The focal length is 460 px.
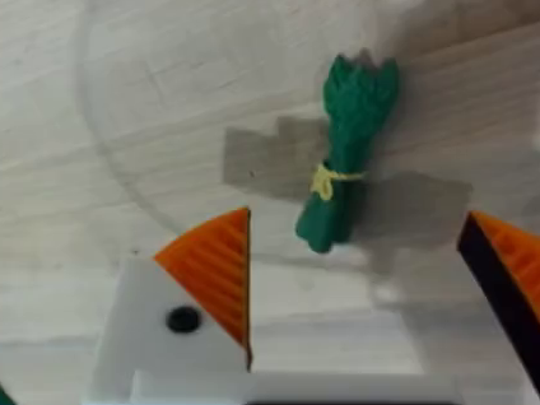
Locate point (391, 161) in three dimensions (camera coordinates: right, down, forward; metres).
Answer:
(0.063, -0.021, 0.245)

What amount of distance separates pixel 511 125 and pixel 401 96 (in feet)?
0.171

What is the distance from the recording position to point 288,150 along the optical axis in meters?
0.255

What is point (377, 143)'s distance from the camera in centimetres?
24.3

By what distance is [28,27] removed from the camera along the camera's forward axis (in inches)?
10.17

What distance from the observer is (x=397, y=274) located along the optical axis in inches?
10.71

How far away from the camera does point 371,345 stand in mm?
298

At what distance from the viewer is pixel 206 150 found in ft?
0.871

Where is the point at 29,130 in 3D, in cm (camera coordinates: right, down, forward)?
(-15.2, -4.6, 28.6)

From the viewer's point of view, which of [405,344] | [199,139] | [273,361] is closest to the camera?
[199,139]

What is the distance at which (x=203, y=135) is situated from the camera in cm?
26.2

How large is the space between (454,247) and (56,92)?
9.65 inches

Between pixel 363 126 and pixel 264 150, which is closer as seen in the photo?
pixel 363 126

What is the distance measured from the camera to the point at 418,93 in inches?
9.01

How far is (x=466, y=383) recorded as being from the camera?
11.61 inches

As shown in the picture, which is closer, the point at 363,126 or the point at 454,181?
the point at 363,126

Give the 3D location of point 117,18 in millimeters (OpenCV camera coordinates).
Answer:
(-82, -98, 245)

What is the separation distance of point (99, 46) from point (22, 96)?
6.6 cm

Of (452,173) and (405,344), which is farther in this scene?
(405,344)

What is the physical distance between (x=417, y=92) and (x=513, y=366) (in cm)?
17.5

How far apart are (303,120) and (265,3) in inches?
2.37

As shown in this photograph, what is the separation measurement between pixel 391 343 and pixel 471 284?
0.205 feet

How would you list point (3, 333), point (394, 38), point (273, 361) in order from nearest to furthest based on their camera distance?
1. point (394, 38)
2. point (273, 361)
3. point (3, 333)
